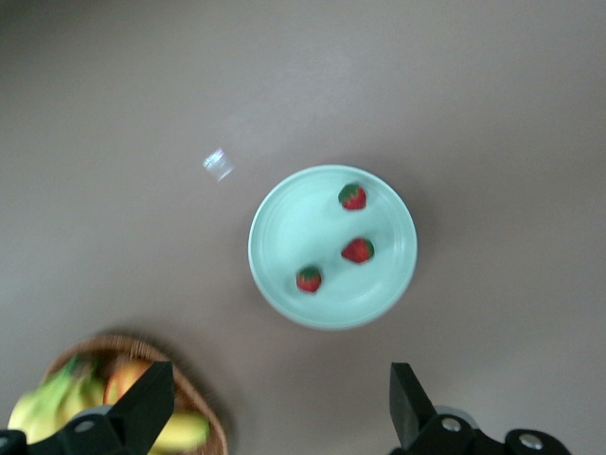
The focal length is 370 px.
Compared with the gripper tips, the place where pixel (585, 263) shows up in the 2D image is higher.
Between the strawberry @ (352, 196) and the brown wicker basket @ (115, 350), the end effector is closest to the strawberry.
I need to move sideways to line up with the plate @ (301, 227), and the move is 4 millimetres to the right.
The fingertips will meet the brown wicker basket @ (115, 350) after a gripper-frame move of 238 millimetres to the left, 118 millimetres down and 298 millimetres forward.
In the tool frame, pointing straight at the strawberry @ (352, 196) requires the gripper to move up.
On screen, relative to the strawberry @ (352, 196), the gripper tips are lower.
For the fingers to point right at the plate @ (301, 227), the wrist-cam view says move up.
